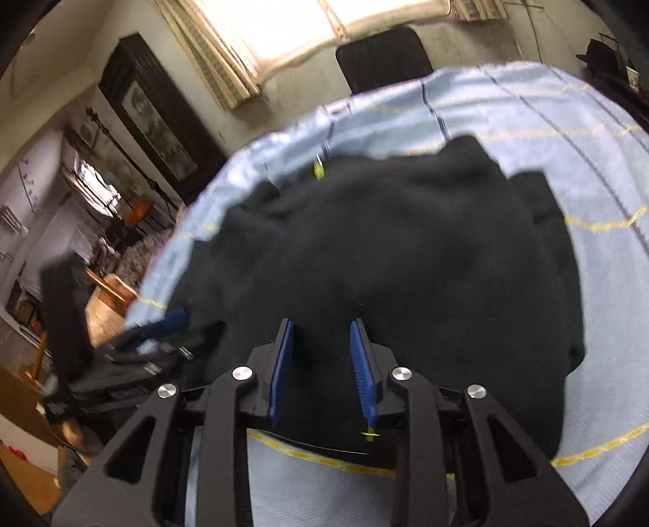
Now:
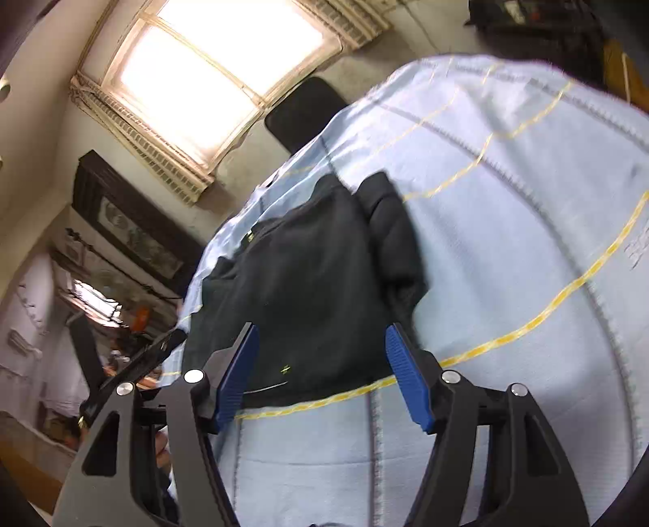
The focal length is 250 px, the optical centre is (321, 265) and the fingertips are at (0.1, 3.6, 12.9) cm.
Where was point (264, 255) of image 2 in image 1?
[358, 209]
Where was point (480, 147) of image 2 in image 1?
[631, 209]
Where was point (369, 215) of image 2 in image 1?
[537, 221]
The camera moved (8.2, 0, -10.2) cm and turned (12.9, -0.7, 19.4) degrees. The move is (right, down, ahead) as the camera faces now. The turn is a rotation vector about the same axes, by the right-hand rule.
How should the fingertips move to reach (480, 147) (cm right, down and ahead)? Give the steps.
In image 1: (631, 209)
Lens distortion: too large to triangulate
Depth by eye ≈ 19.3 cm
Right of the camera ≈ 15.9 cm
Down from the camera ≈ -11.9 cm
From the fingertips = (right, down, depth) - fingertips = (15.9, -11.9, 19.3) - (0.1, 3.6, 12.9) = (15.8, -15.5, 6.4) cm
Between the fingers? no
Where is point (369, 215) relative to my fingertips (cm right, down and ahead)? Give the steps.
In image 1: (537, 221)
Lens distortion: too large to triangulate
Depth by eye ≈ 22.7 cm
Right of the camera ≈ 4.5 cm
Down from the camera ≈ -4.7 cm
From the fingertips = (right, down, depth) - fingertips = (4.5, -4.7, 22.7) - (0.1, 3.6, 12.9) = (4.4, -8.3, 9.8) cm
Between the fingers? no
